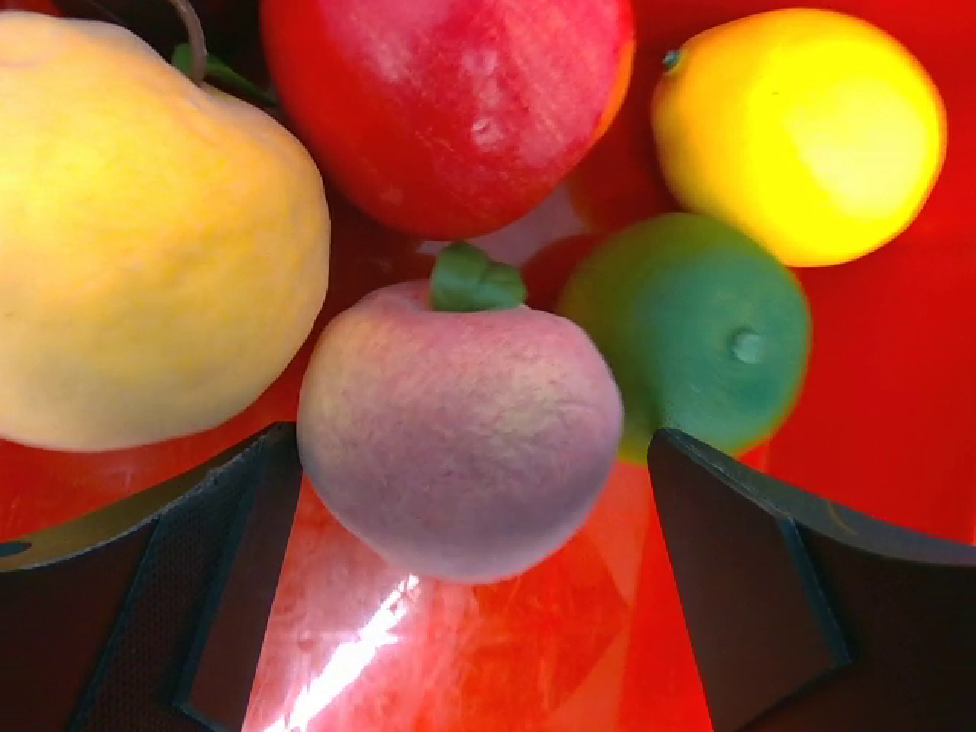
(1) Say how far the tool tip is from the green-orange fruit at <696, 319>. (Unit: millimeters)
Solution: 64
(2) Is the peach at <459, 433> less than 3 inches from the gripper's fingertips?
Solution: yes
